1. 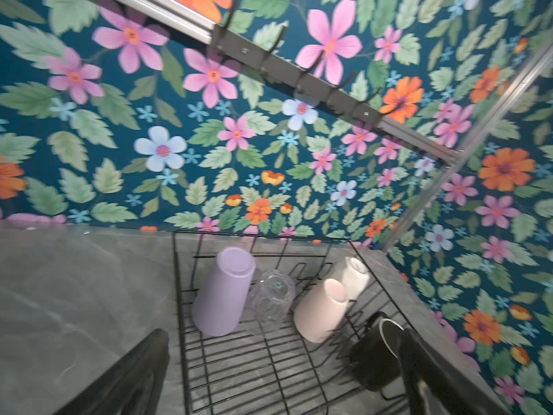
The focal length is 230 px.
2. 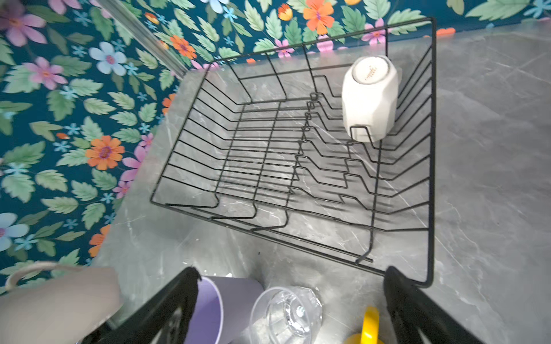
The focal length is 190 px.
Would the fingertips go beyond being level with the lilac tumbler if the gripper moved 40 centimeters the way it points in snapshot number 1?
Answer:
Yes.
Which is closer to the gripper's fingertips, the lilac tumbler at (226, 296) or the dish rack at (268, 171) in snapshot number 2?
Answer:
lilac tumbler
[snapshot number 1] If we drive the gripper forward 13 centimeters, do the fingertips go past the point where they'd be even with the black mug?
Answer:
No.
